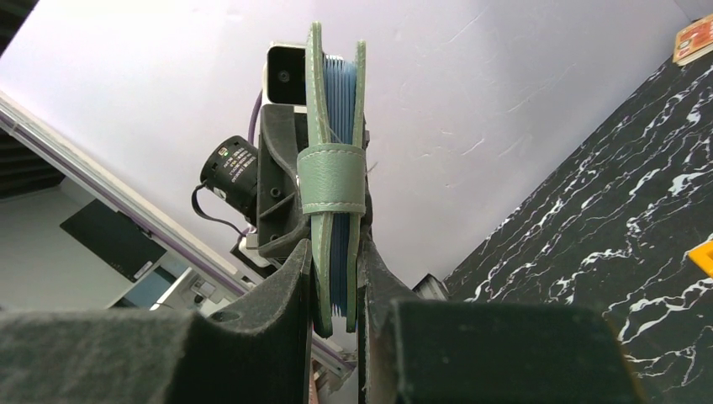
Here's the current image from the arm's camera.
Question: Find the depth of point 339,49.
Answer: 711mm

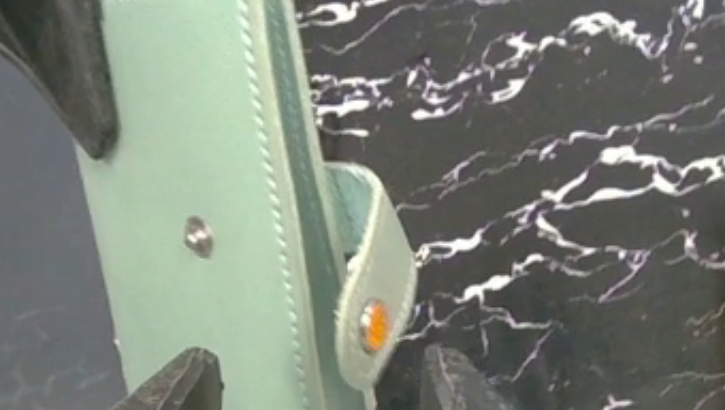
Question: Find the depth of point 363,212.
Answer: 193mm

